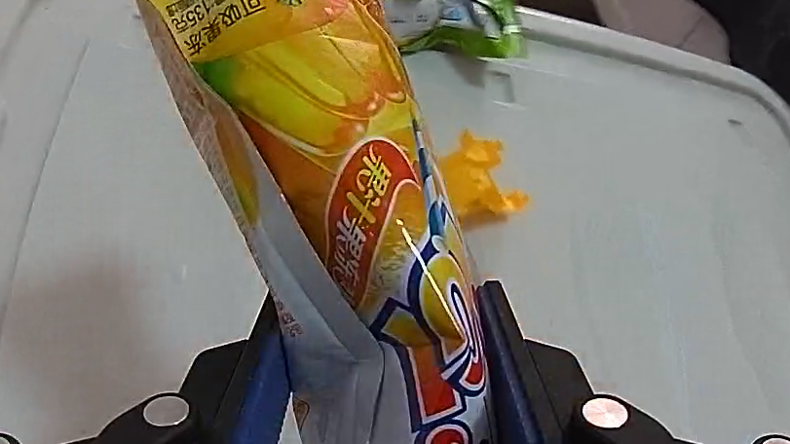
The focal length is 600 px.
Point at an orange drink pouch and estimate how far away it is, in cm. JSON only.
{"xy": [279, 58], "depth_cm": 9.1}
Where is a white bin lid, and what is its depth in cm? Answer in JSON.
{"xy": [62, 256], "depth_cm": 23.7}
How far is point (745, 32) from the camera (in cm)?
55.5
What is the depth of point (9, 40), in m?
0.29
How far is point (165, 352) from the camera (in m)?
0.23
